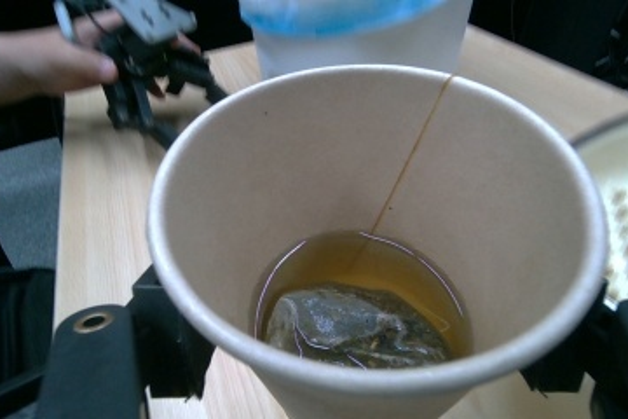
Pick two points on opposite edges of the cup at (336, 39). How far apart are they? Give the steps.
Actual size: about 18.3 cm
Opposite edges: (255, 39), (461, 39)
Apparent size = 461 - 255 = 206 px
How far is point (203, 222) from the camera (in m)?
0.084
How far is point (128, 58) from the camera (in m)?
0.349
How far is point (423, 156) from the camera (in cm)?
11.2
